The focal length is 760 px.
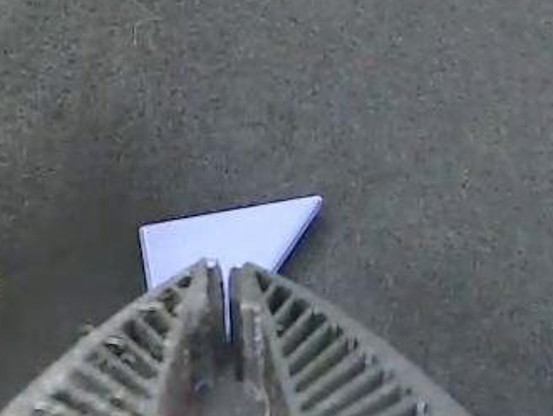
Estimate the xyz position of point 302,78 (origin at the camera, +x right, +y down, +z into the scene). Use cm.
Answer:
(0.8, -3.8, 22.1)

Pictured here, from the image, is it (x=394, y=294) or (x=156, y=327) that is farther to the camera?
(x=394, y=294)

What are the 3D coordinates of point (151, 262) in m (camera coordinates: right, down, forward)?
(-0.031, 0.014, 0.190)

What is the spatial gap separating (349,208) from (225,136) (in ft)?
0.131

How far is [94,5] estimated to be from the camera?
227 millimetres

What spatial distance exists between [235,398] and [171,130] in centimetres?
7.5

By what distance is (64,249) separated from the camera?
0.643ft

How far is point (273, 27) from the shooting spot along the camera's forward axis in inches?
8.96

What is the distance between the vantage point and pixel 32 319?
18.8 cm

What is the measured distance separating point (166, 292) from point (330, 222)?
8.6 cm

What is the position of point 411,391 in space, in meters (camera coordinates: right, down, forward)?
(0.018, 0.024, 0.100)

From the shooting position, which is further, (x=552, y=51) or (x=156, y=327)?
(x=552, y=51)

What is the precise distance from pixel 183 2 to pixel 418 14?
0.072m

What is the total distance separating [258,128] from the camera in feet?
0.701

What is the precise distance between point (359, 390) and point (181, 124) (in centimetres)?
12.7

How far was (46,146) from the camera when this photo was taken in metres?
0.207

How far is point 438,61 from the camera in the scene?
22.6 centimetres

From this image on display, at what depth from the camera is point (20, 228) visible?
198 mm

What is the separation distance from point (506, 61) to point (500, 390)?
98 millimetres

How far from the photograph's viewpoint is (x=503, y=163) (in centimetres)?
21.3
